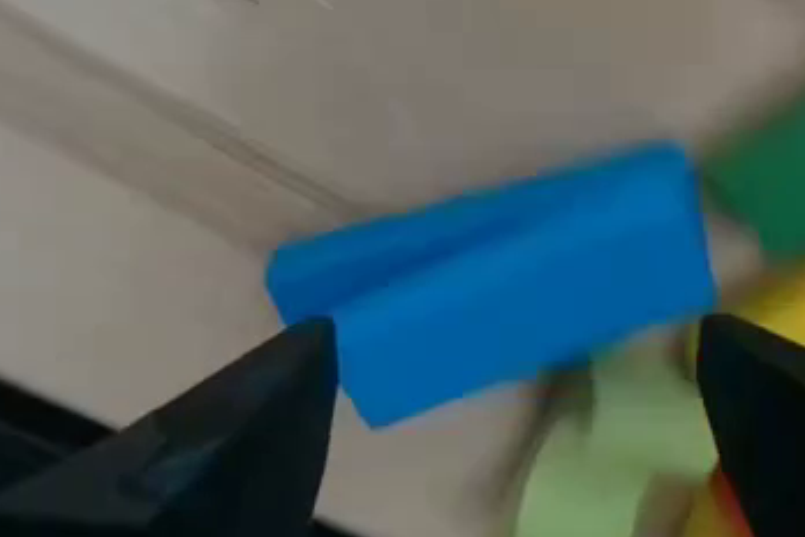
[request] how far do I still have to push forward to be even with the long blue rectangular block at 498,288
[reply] It's 3.1 cm.
